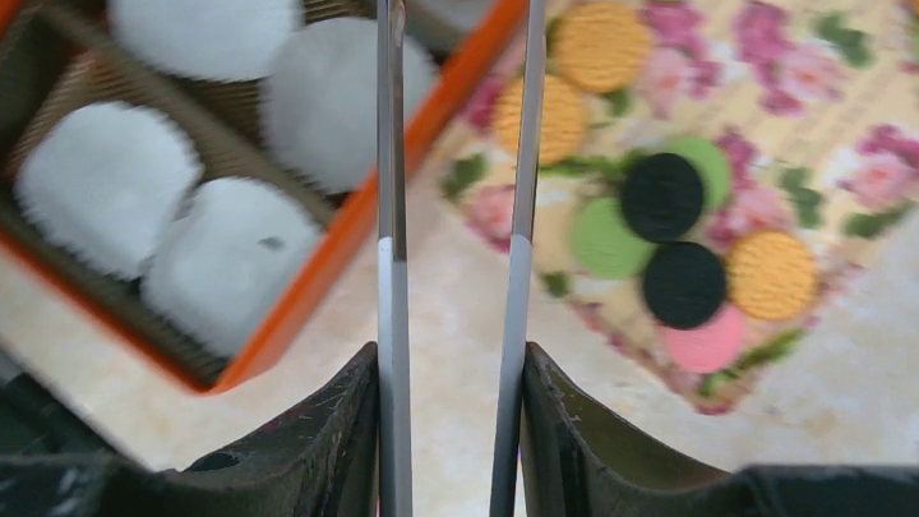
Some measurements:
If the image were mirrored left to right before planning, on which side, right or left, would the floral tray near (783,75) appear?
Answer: left
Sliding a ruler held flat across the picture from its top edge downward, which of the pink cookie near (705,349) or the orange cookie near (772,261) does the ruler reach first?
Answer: the orange cookie
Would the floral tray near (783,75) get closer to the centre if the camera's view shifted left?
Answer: no
